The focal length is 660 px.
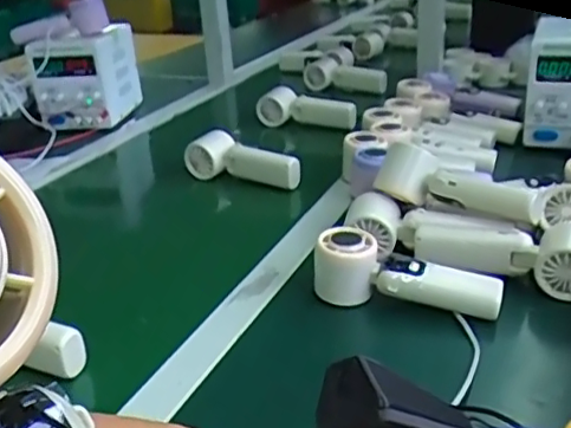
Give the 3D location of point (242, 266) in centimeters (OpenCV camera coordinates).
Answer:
(-6.3, 7.8, 98.0)

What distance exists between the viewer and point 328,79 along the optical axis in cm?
142.3

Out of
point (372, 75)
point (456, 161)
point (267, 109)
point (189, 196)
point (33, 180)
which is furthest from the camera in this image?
point (372, 75)

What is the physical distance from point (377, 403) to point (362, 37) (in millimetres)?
1686

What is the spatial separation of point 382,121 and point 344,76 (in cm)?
49.8

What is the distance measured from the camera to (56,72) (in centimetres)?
113.8

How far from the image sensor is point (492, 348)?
0.542 m

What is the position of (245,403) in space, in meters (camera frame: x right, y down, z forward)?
(-0.037, 0.174, 0.605)

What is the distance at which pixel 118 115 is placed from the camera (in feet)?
3.949

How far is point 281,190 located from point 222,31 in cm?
63.9

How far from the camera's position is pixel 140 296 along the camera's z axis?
1.019m

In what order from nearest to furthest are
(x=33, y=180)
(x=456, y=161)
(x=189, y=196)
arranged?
(x=456, y=161)
(x=189, y=196)
(x=33, y=180)

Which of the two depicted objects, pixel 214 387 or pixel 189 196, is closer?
pixel 214 387

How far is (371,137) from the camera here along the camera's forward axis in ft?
2.900

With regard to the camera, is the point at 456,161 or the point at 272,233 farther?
the point at 272,233

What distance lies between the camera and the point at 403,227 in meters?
0.662

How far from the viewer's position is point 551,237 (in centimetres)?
57.6

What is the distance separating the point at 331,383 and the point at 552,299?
0.407m

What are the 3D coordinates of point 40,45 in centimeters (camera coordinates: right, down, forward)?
(-41.7, -28.7, 112.5)

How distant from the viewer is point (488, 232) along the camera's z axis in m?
0.619

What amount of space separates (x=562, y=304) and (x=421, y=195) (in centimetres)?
17.4

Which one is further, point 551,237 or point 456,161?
point 456,161

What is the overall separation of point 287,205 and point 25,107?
1.856 feet
